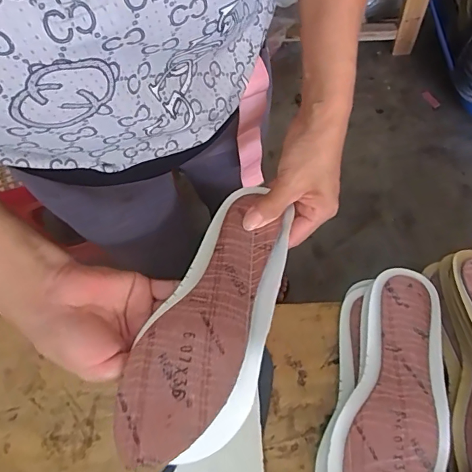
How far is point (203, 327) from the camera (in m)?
0.33
